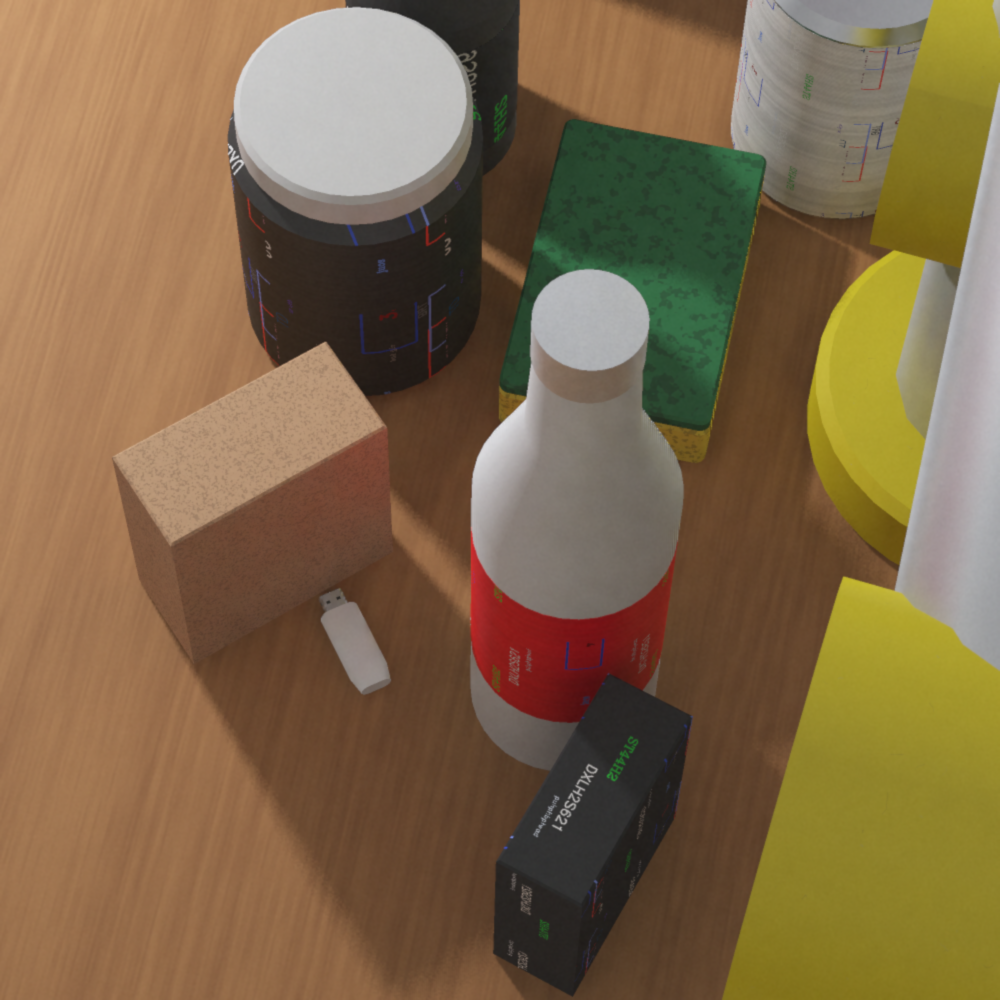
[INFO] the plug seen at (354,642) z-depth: 95.4 centimetres
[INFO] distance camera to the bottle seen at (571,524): 80.4 centimetres
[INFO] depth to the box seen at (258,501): 89.0 centimetres
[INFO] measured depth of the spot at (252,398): 90.4 centimetres
